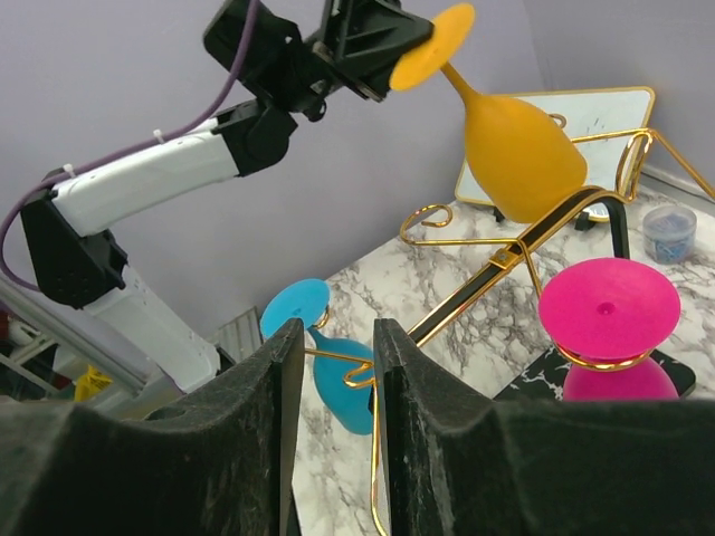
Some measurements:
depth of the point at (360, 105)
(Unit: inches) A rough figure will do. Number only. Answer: 31
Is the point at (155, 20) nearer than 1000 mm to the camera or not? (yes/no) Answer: yes
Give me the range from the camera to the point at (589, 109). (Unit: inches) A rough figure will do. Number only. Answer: 28
